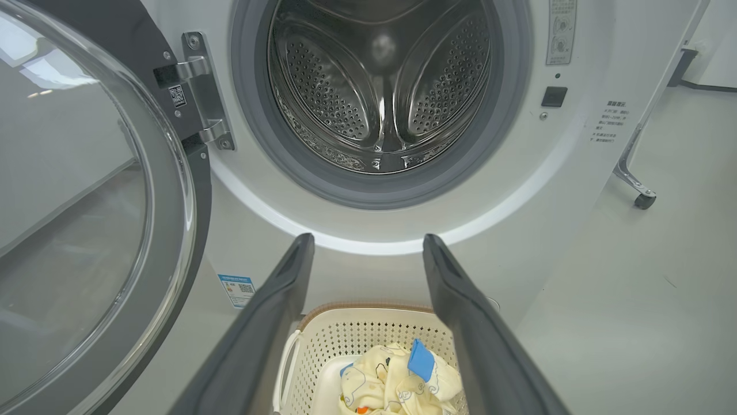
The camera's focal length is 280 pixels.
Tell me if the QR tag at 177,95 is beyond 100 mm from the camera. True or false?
true
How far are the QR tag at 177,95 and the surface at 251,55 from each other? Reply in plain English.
Around 89 mm.
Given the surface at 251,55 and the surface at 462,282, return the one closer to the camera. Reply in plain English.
The surface at 462,282 sits closer.
